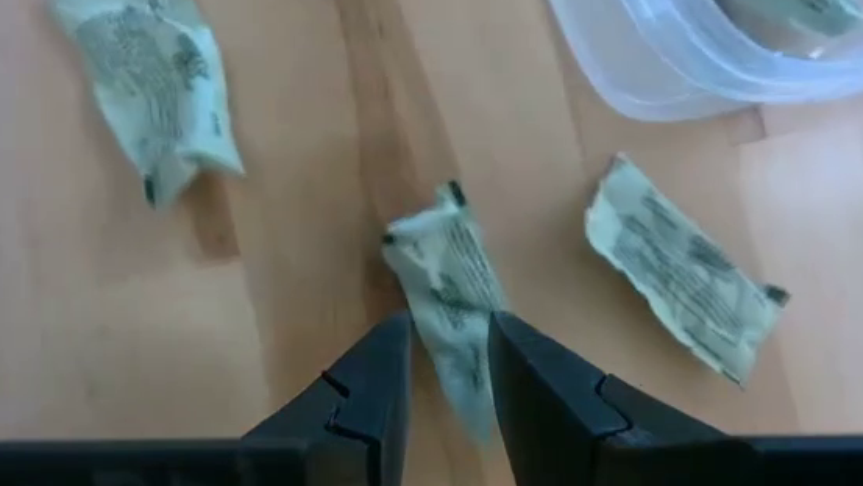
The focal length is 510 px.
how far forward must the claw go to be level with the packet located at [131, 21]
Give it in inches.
1.1 inches
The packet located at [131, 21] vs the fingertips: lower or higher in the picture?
higher
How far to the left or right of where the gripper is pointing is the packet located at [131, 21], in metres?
left 0.073 metres
